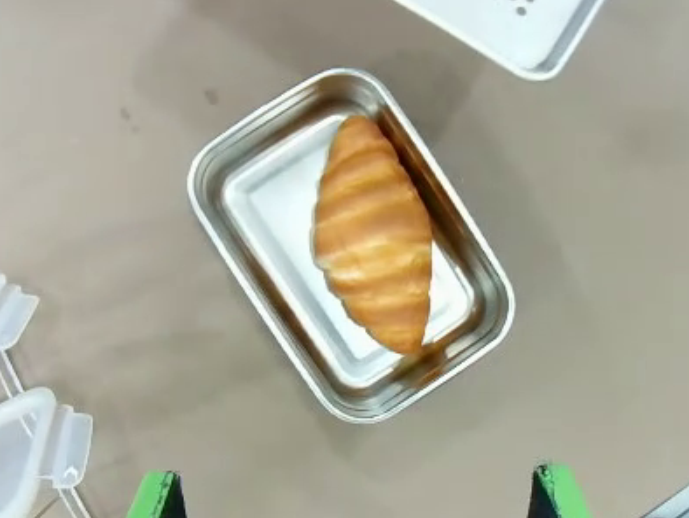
Along the camera's viewing axis, the surface at (11, 76) is 39.4 centimetres out.
The camera is separated from the surface at (140, 441) by 39.6 centimetres.
In camera coordinates, the surface at (30, 219) has a depth of 39.4 centimetres.
From the viewpoint of this photo, the surface at (502, 357) is 40.8 centimetres away.
From the look of it, the surface at (679, 483) is 41.4 centimetres from the camera.
Measured in 3D, the distance from the surface at (11, 76) to the surface at (502, 357) is 39.2 centimetres.
